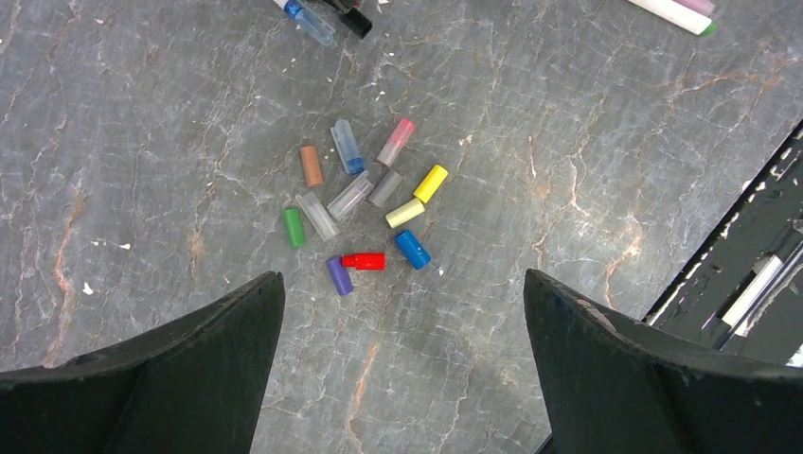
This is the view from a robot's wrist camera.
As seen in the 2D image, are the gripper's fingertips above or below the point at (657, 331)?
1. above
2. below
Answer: 1
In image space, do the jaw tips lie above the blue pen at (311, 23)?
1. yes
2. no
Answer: 2
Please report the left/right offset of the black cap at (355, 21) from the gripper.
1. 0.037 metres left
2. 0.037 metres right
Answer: 1
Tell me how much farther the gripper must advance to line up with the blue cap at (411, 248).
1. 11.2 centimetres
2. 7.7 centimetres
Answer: 1
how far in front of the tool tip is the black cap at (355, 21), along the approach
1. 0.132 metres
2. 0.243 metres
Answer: 2
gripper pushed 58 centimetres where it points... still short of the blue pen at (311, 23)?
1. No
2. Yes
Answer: 1
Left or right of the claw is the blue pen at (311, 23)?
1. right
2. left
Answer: 2
